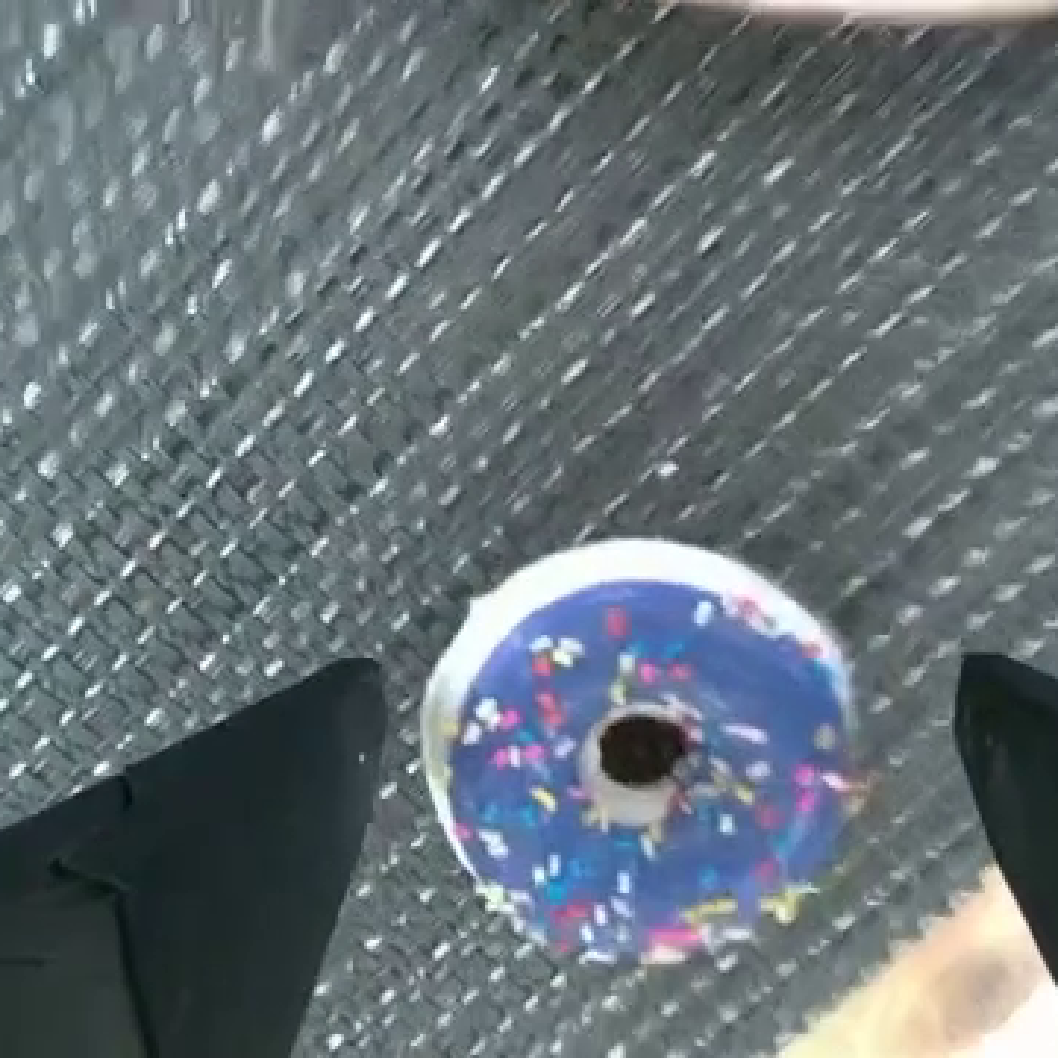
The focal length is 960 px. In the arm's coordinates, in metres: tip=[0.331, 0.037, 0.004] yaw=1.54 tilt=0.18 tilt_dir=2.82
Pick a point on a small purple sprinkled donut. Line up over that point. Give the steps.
Small purple sprinkled donut: at (639, 747)
Spot straight below the gripper: (679, 705)
Error right in the image ≈ -0.005 m
Error up in the image ≈ -0.004 m
Image right, in the arm's axes = (cos(yaw), sin(yaw)) = (cos(1.54), sin(1.54)) = (0.031, 1.000)
Image up, in the arm's axes = (-sin(yaw), cos(yaw)) = (-1.000, 0.031)
Move = error right × image right + error up × image up = -0.005 × (0.031, 1.000) + (-0.004) × (-1.000, 0.031) = (0.004, -0.005) m
New position = tip + move = (0.331, 0.037) + (0.004, -0.005) = (0.335, 0.032) m
Length of the move = √(0.004² + (-0.005)²) = 0.006 m
Lined up to begin with (within 0.02 m)? 0.006 < 0.02, so yes
